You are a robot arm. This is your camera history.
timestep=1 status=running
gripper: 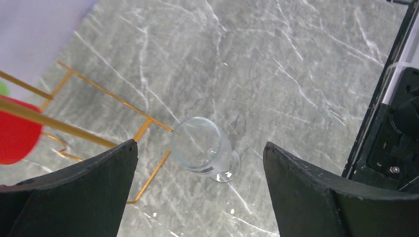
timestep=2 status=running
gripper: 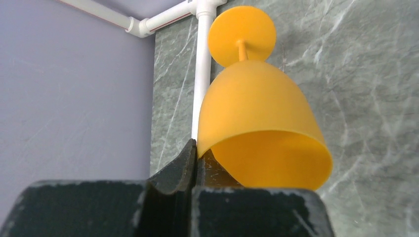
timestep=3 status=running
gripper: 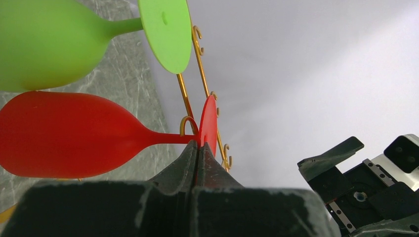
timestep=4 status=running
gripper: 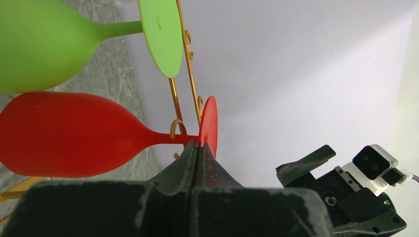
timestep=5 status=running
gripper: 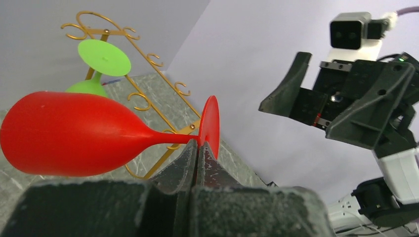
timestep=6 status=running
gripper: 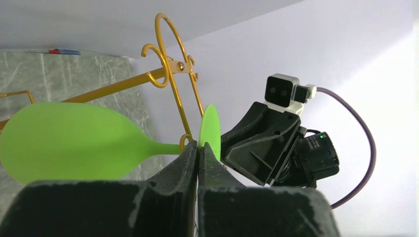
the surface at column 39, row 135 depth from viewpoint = 0.160m
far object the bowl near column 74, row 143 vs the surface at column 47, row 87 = the surface at column 47, row 87
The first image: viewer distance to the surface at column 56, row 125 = 0.237m
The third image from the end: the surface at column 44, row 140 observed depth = 0.163m
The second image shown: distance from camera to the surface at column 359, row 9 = 0.239m
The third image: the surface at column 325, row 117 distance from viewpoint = 0.724m
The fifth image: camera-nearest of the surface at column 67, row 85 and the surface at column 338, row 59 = the surface at column 338, row 59
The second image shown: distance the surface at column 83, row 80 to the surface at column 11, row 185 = 0.194m
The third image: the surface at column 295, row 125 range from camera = 0.756m
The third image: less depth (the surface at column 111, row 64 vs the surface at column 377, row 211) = the surface at column 377, row 211
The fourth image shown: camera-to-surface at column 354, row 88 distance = 0.702m
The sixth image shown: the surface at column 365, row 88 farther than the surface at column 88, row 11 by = 0.325m
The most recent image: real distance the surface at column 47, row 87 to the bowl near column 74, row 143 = 0.362m
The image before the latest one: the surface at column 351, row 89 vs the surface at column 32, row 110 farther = the surface at column 351, row 89
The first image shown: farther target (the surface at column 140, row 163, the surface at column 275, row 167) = the surface at column 140, row 163
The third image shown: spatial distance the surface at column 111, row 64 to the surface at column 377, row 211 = 0.633m
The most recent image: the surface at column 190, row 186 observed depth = 0.079m
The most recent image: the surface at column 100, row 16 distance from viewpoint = 0.396m
